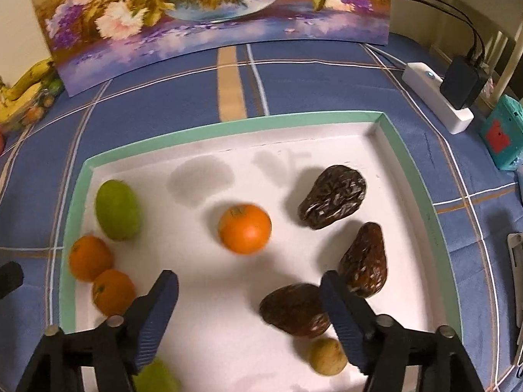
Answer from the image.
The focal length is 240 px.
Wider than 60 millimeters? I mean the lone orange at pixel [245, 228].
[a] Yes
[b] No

[b] No

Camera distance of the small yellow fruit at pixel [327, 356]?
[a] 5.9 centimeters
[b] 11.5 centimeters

[b] 11.5 centimeters

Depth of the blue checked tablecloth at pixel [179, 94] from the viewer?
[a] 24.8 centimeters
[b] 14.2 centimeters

[a] 24.8 centimeters

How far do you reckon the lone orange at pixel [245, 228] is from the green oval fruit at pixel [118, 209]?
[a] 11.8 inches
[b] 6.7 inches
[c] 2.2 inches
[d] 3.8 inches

[d] 3.8 inches

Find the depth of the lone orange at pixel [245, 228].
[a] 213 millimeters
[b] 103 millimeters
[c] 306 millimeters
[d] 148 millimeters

[d] 148 millimeters

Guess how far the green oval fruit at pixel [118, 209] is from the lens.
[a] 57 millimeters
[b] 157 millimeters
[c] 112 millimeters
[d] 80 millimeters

[b] 157 millimeters

